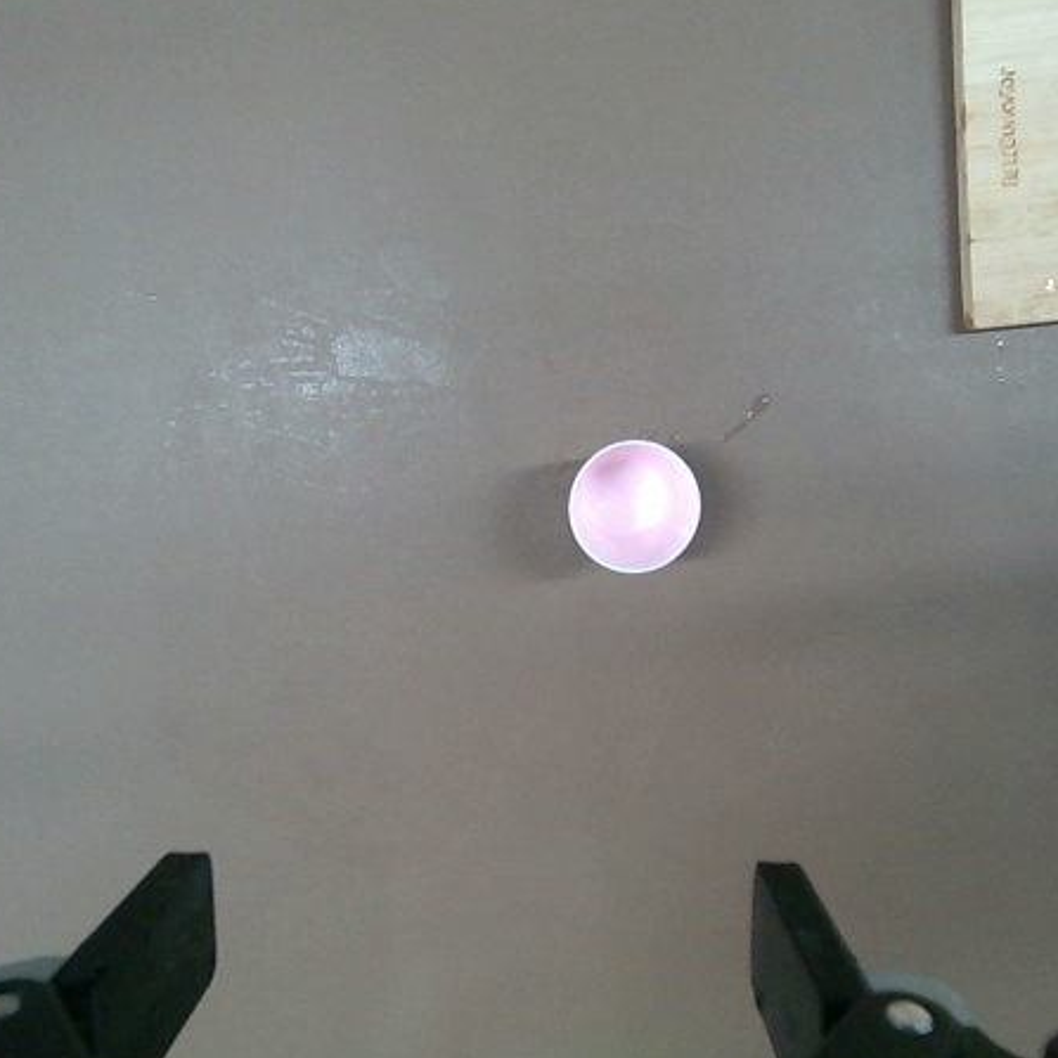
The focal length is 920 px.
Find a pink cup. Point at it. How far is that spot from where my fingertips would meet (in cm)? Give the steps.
Where the fingertips would meet: at (484, 913), depth ≈ 16.4 cm
Pink cup: at (637, 502), depth ≈ 57.2 cm
Ahead = object depth - fingertip depth = 57.2 - 16.4 = 40.8 cm
Right of the fingertips ≈ 7.0 cm
Down from the fingertips ≈ -10.2 cm
Straight-line distance = sqrt(ahead^2 + right^2 + down^2) = sqrt(40.8^2 + 7.0^2 + (-10.2)^2) = 42.6 cm
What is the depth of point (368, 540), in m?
0.619
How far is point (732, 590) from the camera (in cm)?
62.3
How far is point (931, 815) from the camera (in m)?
0.648
